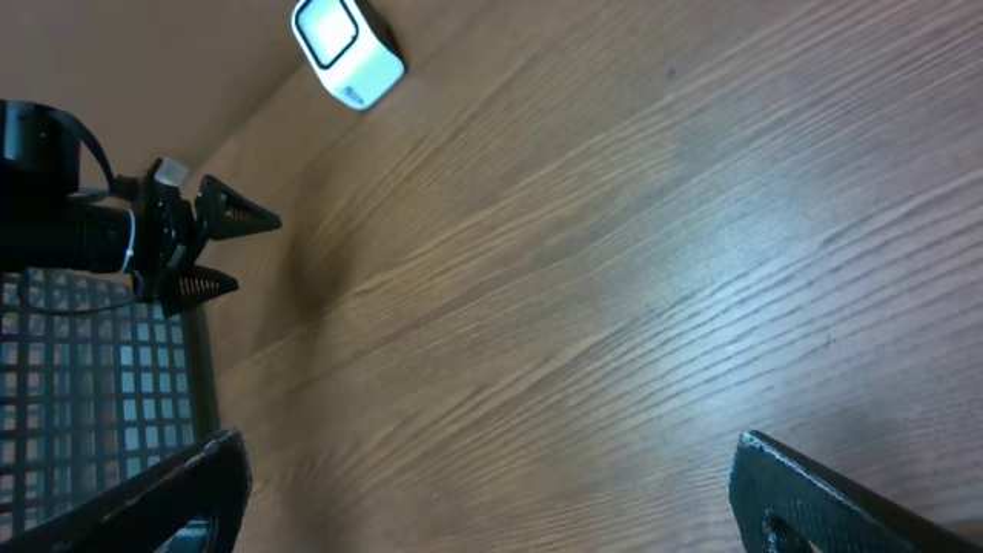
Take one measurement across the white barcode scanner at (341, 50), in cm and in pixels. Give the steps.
Real size: about 9.9 cm
Edges: (314, 66), (386, 25)
Size in pixels = sqrt((386 - 314)^2 + (66 - 25)^2) = 83 px
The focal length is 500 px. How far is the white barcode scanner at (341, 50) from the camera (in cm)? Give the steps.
Depth = focal length * real size / size in pixels = 500 * 9.9 / 83 = 59.6 cm
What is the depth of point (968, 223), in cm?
29.9
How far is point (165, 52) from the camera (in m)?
0.669
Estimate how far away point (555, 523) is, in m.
0.415
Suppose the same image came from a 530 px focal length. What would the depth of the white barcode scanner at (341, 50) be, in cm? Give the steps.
Depth = focal length * real size / size in pixels = 530 * 9.9 / 83 = 63.2 cm
